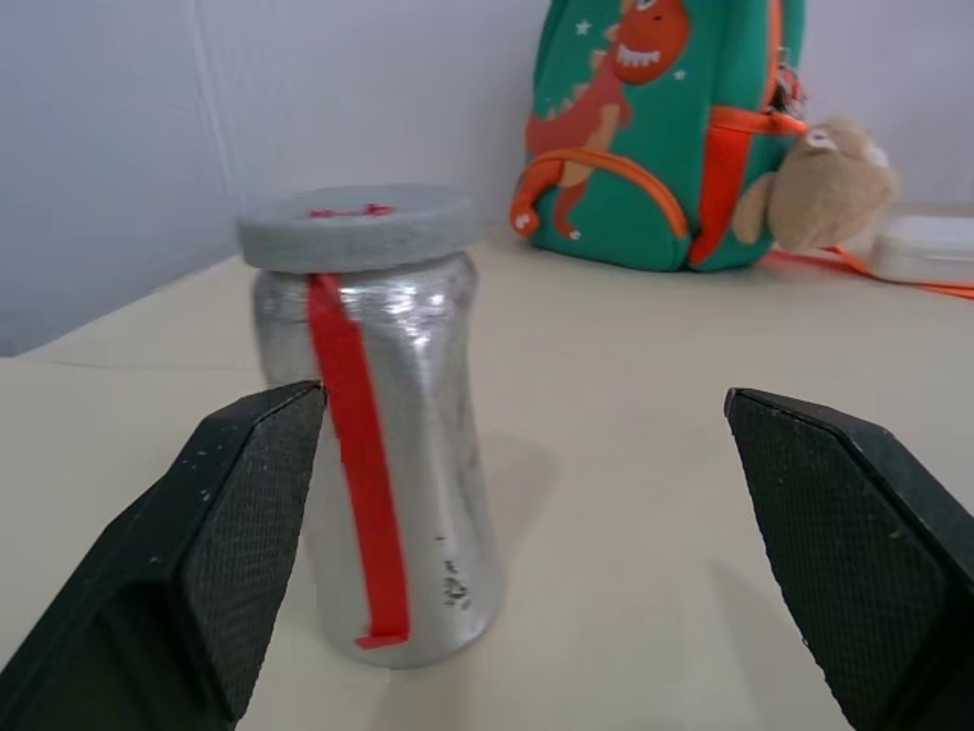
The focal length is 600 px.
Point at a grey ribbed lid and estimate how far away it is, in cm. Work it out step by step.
Location: (326, 229)
Endpoints: (239, 235), (473, 223)
Apparent size = √((473 − 239)² + (235 − 223)²) = 234 px
Actual size ≈ 5.1 cm
Depth = focal length × actual size / apparent size = 600 × 5.1 / 234 = 13.1 cm
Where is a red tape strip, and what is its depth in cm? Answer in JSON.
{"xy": [343, 361], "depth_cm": 12.5}
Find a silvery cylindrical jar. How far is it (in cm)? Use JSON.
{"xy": [367, 282], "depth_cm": 12.3}
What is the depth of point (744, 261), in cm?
44.4
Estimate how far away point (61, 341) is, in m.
0.406
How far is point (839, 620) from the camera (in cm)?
7.1
